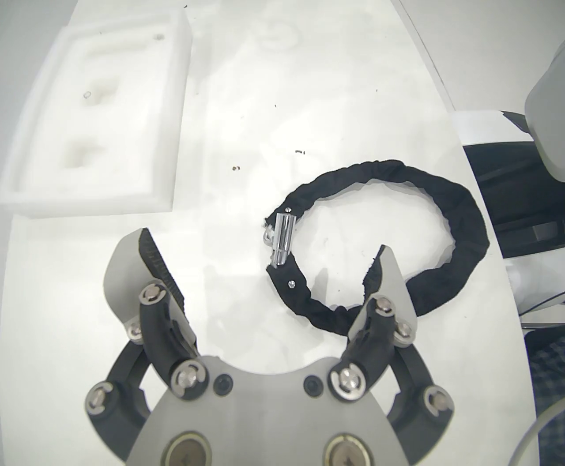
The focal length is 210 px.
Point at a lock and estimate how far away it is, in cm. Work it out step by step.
Position in the image: (283, 238)
Opposite edges: (278, 265), (286, 213)
Size in pixels = √((286 - 278)² + (265 - 213)²) = 53 px
True size ≈ 5.0 cm
Distance = focal length · true size / size in pixels = 210 · 5.0 / 53 = 19.8 cm
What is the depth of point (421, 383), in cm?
6.8
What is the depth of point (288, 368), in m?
0.197
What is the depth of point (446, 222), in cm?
22.7
